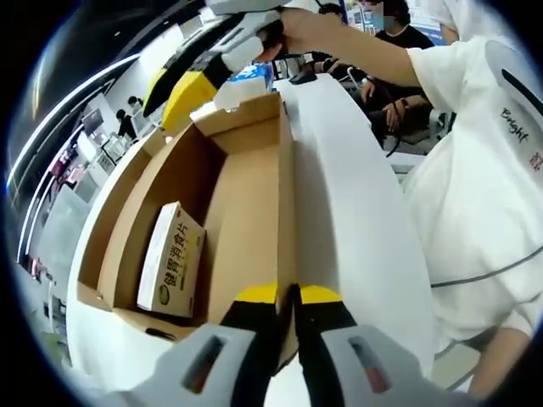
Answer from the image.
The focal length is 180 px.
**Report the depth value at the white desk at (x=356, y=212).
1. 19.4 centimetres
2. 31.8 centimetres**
1

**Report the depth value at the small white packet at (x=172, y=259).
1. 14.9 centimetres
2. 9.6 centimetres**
1

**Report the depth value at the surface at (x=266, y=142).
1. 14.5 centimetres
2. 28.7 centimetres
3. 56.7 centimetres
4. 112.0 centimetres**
2

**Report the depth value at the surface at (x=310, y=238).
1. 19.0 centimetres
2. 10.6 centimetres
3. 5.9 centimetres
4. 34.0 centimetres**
1

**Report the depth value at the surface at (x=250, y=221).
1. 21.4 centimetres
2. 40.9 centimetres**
1

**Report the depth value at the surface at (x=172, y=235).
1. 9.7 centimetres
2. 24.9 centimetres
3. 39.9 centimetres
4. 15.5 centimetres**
4

